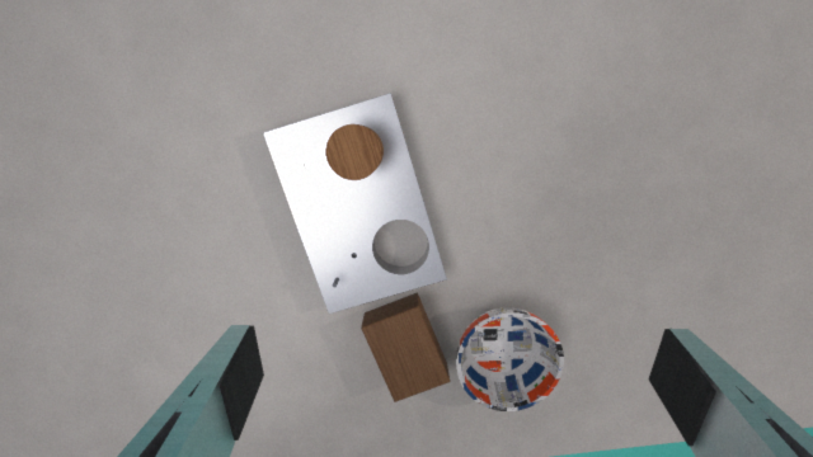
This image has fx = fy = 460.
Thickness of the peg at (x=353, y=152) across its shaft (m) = 0.046
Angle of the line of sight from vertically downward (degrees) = 11
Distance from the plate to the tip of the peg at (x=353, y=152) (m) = 0.041
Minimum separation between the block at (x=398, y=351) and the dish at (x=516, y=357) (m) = 0.010
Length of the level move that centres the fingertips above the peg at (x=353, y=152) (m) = 0.065
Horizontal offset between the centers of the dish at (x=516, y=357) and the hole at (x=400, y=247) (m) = 0.152
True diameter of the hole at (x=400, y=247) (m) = 0.054
